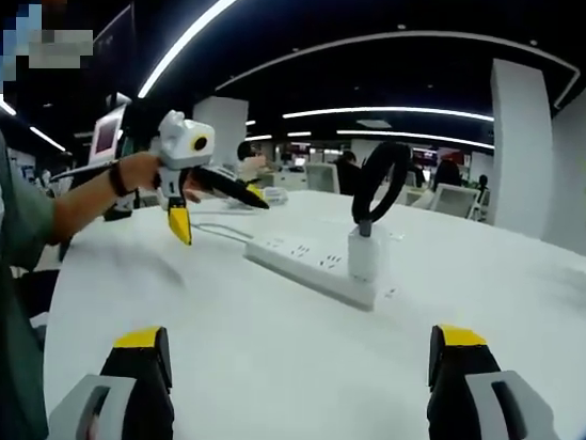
[request] What distance separates the spot at (206, 92) from the camera?
A: 8449 mm
B: 4134 mm
C: 2023 mm
[reply] B: 4134 mm
[request] Quick one: the spot at (137, 215) nearer the lens than the spot at (175, 242)?
A: Yes
B: No
[reply] B: No
[request] Tell me how far into the scene the spot at (315, 325) sits, measured from the camera.
A: 115 mm
B: 576 mm
C: 336 mm
D: 196 mm
[reply] D: 196 mm
[request] In this picture, how far from the camera is the spot at (144, 85)?
A: 1534 mm
B: 2975 mm
[reply] B: 2975 mm
[request] Range to the spot at (271, 421)?
A: 97 mm
B: 212 mm
[reply] A: 97 mm
